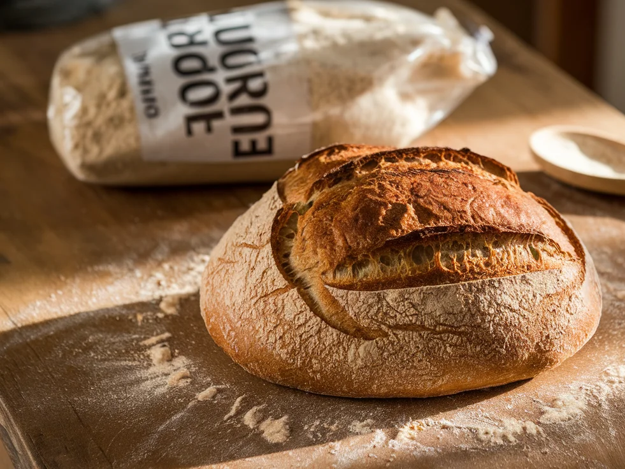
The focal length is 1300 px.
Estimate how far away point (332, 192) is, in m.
0.799
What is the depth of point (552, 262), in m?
0.786
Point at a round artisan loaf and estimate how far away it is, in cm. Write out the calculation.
Position in the image: (398, 278)
Edge pixels: (204, 278), (595, 275)
Apparent size = √((595 - 204)² + (278 - 275)²) = 391 px
Physical size ≈ 23.0 cm
Depth = focal length × physical size / apparent size = 1300 × 23.0 / 391 = 76.5 cm
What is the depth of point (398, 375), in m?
0.745
